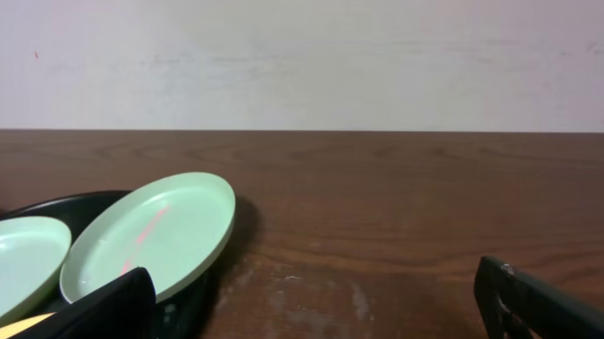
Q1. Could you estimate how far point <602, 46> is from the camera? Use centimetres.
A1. approx. 47.8 centimetres

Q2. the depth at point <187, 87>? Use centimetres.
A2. approx. 63.0 centimetres

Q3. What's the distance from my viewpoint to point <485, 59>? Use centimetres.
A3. approx. 51.8 centimetres

